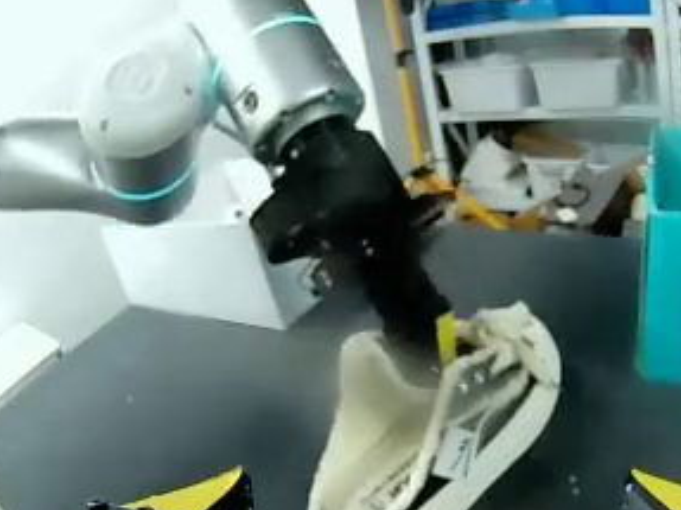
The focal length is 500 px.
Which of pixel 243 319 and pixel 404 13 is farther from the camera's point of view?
pixel 404 13

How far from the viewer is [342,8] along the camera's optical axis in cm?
221.4

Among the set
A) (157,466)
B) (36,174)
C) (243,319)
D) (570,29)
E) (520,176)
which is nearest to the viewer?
(36,174)

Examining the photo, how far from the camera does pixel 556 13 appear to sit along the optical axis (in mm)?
1918

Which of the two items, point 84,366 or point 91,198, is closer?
point 91,198

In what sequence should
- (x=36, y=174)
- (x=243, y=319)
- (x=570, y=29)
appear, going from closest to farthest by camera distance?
(x=36, y=174) < (x=243, y=319) < (x=570, y=29)

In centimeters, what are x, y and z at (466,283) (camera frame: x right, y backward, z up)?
(14.9, -58.4, -3.3)

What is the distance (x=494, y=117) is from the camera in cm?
235.9

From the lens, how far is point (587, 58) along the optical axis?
202.9 cm

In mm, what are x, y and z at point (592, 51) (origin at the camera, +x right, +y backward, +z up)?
(1140, -2045, 1015)

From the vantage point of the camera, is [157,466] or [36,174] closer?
[36,174]

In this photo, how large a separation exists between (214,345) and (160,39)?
377 millimetres

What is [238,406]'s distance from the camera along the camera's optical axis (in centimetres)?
48.1

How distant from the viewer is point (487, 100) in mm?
2332

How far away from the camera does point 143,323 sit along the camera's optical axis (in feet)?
2.37

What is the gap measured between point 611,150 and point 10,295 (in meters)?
2.60

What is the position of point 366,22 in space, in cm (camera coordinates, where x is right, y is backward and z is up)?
(8.2, -226.6, 113.2)

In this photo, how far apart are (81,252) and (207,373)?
1252 millimetres

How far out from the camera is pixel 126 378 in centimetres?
59.1

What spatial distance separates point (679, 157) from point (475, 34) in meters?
1.99

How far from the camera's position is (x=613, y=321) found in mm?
438

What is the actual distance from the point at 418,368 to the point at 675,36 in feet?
6.88

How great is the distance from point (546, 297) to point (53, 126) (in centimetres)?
51.3
